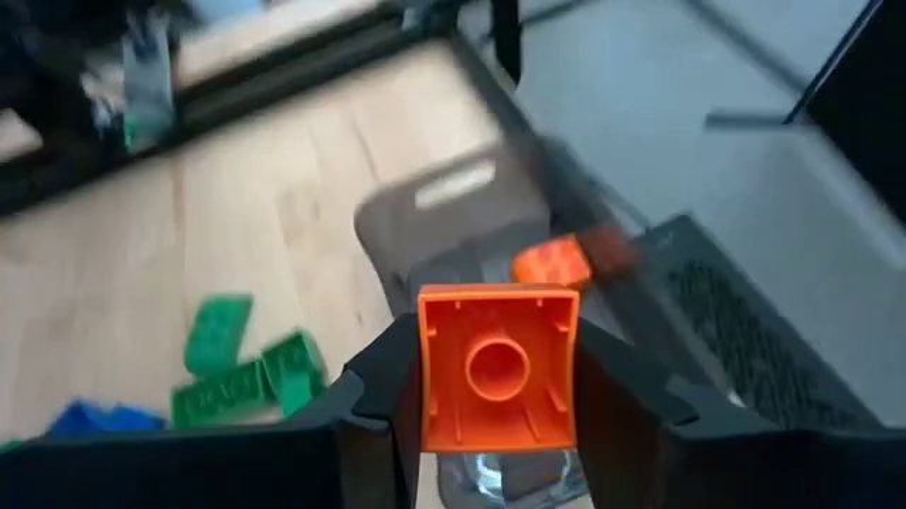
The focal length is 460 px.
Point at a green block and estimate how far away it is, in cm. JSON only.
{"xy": [221, 317], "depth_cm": 33.7}
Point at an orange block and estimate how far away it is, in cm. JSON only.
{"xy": [496, 327], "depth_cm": 9.2}
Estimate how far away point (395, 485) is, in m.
0.063
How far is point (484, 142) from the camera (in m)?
0.393
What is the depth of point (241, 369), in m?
0.311
